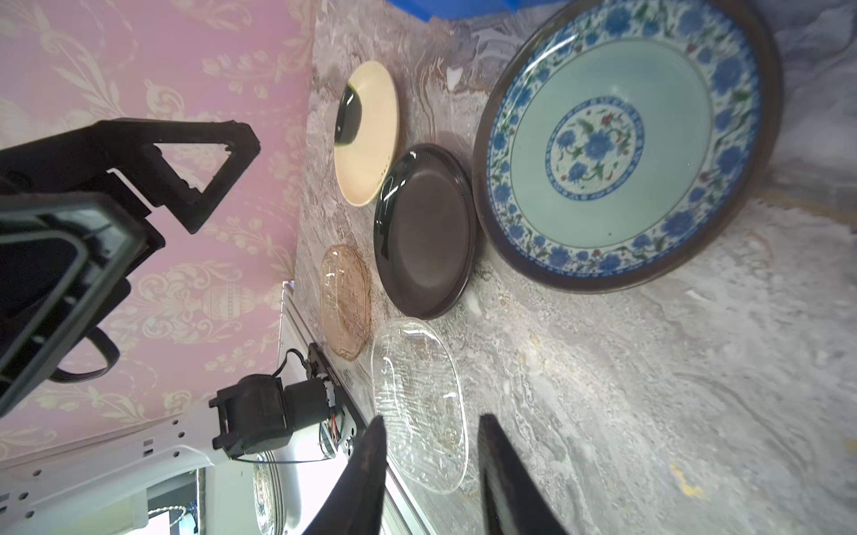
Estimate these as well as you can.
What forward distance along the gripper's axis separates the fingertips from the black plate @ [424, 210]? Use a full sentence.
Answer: The approach depth from the fingertips to the black plate @ [424, 210] is about 0.208 meters.
